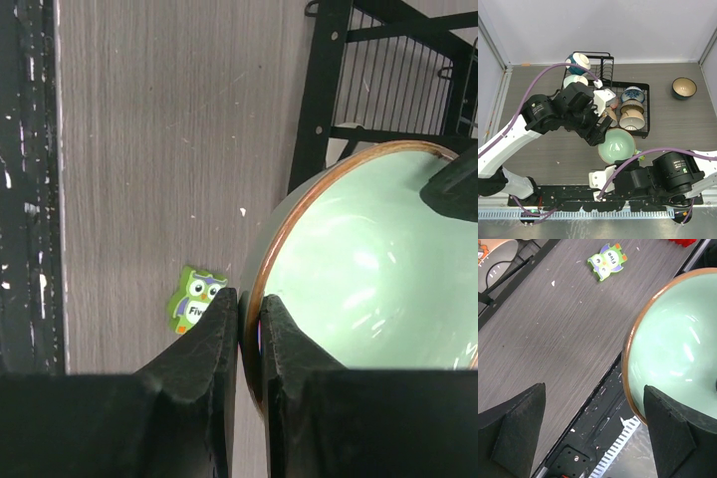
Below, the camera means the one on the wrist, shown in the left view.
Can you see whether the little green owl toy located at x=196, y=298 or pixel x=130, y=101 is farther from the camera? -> The little green owl toy located at x=196, y=298
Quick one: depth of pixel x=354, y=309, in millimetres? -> 188 mm
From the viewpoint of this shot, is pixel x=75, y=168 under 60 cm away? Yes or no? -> Yes
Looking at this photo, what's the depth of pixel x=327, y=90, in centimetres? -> 44 cm
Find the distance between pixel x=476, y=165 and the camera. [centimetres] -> 13 cm
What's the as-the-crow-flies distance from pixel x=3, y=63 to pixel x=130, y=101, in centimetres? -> 10 cm
